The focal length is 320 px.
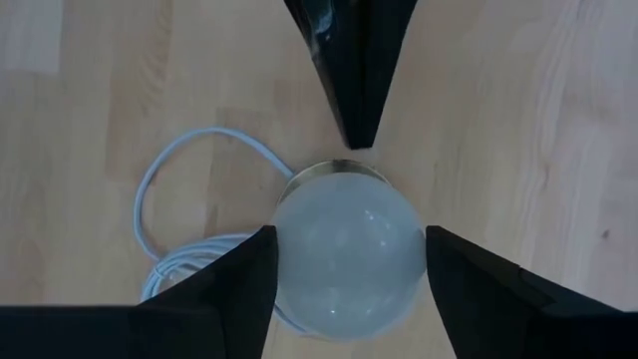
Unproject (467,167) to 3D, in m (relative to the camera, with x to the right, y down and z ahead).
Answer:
(0.110, -0.011, 0.243)

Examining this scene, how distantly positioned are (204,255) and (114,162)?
0.335 feet

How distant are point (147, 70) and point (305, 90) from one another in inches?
4.78

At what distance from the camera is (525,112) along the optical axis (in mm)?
239

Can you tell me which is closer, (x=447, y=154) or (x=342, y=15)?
(x=342, y=15)

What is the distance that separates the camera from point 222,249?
0.803 feet

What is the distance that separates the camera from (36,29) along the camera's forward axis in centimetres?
24.4

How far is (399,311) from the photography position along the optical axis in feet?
0.344

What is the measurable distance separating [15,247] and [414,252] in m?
0.319

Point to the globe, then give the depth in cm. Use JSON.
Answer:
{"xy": [347, 261], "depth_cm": 9.9}

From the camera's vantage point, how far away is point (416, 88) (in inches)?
9.44

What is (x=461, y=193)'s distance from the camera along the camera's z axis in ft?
0.805

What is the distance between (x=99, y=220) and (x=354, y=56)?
0.254 m

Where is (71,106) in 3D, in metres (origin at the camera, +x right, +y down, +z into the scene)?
(-0.193, -0.058, 0.248)

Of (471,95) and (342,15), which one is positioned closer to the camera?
(342,15)

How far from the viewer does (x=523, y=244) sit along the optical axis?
0.247 meters

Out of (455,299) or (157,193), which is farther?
(157,193)

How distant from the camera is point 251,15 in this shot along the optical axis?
23.8 centimetres
